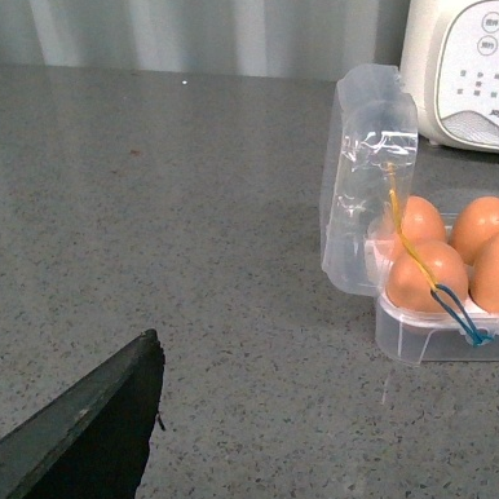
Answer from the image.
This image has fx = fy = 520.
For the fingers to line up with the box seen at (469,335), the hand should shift 64 millimetres right.
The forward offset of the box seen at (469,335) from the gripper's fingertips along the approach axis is 125 millimetres.
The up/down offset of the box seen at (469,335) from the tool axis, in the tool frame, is 102 millimetres down.
